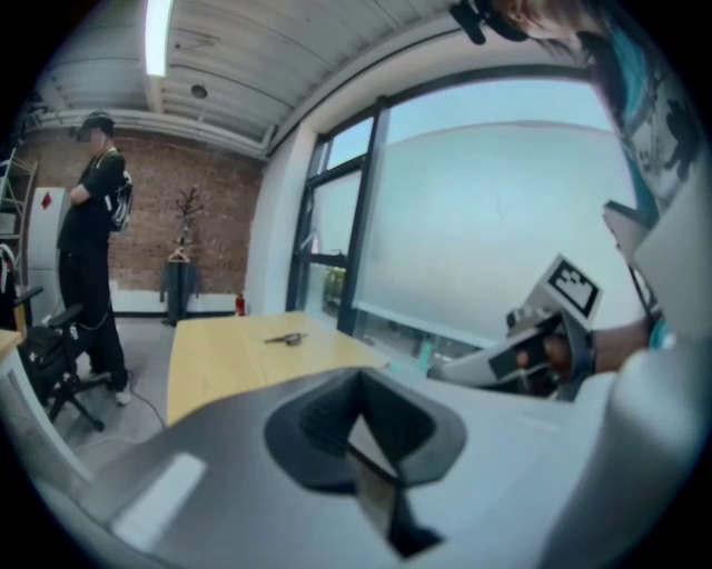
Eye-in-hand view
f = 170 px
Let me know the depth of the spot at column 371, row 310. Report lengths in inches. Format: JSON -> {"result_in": 45.3}
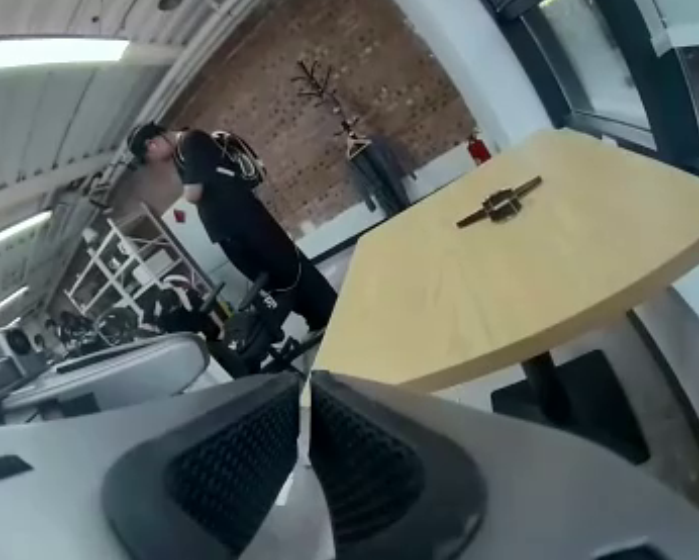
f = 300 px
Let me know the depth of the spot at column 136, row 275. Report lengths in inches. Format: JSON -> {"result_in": 137.5}
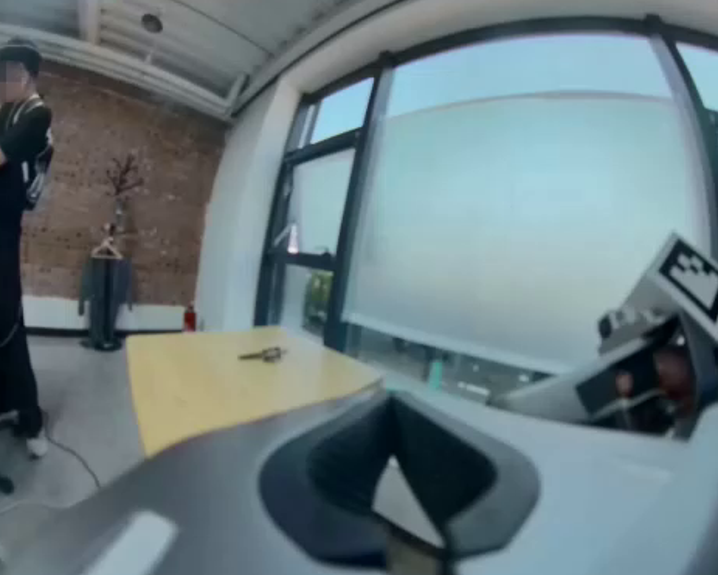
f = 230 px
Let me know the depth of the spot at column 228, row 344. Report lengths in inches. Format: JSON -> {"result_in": 30.4}
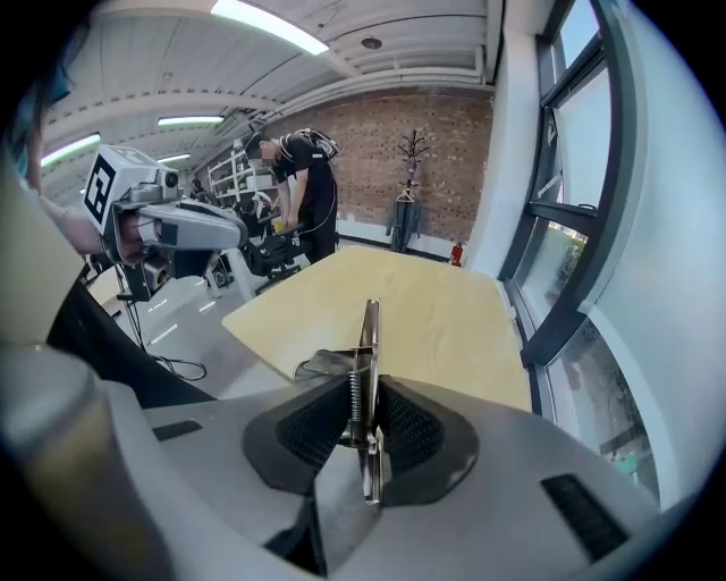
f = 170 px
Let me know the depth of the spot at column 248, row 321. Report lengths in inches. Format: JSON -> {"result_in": 13.1}
